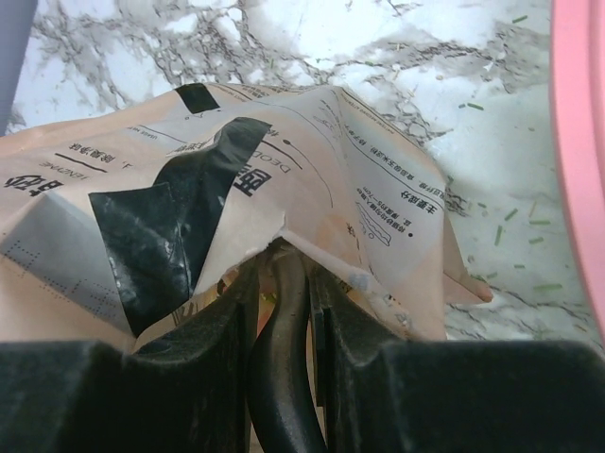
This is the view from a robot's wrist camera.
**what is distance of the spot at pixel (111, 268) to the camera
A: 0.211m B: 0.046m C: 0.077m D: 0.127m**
D

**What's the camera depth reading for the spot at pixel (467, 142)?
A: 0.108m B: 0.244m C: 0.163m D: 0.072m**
B

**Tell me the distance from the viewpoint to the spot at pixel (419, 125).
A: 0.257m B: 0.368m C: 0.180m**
A

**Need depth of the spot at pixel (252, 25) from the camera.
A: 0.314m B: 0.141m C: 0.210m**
A

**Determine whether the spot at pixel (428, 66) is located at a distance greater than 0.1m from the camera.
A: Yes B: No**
A

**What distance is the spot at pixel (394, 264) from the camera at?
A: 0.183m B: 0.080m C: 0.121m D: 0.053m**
A

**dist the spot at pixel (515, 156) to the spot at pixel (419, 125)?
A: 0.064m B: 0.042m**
A

